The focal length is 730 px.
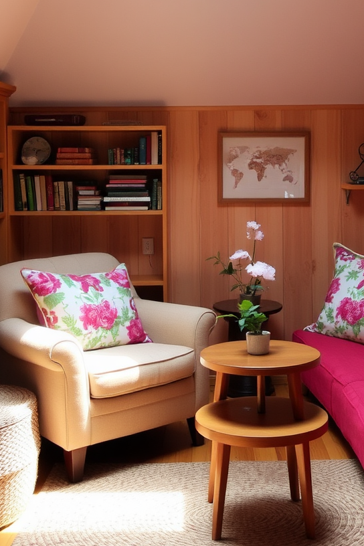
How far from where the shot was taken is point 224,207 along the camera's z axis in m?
4.51

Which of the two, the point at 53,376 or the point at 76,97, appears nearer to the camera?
the point at 53,376

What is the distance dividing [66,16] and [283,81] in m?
1.31

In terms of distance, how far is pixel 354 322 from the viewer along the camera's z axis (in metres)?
3.72

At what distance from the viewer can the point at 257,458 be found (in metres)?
3.48

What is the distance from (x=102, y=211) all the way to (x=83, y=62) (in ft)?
2.87

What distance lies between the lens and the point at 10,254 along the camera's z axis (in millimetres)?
4381

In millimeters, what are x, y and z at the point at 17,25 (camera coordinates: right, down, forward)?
(-888, -1333, 3877)

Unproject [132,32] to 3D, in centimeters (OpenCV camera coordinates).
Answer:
(-28, -133, 395)

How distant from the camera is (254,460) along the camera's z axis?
3442mm

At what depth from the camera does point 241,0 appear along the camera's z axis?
375cm

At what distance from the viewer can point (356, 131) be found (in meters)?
4.41

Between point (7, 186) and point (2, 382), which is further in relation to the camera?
point (7, 186)

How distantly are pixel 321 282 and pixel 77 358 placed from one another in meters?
1.98

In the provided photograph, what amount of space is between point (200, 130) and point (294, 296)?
46.9 inches

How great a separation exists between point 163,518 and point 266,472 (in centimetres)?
59

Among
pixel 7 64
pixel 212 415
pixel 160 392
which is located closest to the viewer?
pixel 212 415

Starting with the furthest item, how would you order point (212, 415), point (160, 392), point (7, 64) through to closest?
point (7, 64), point (160, 392), point (212, 415)

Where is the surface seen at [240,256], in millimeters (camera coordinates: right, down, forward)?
(289, -82, 3584)

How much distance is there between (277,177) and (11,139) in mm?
1609

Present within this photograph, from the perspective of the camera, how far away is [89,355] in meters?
3.39

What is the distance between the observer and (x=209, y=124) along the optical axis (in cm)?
443

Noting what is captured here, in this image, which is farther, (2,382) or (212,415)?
(2,382)
